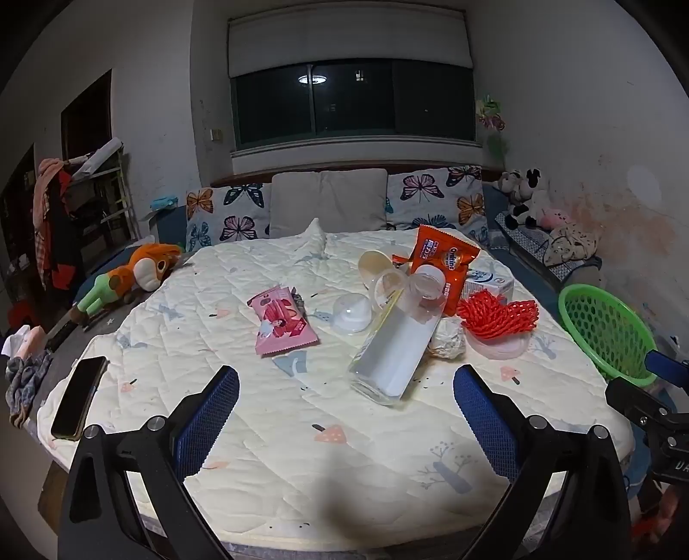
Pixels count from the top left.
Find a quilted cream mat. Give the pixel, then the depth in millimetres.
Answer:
(302, 431), 226mm
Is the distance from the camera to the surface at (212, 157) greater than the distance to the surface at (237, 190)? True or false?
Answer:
true
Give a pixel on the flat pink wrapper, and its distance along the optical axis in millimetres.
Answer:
(282, 321), 333mm
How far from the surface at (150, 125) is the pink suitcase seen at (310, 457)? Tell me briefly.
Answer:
I can't tell, because I don't see any pink suitcase.
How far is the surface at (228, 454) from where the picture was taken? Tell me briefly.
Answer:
Roughly 200mm from the viewpoint.
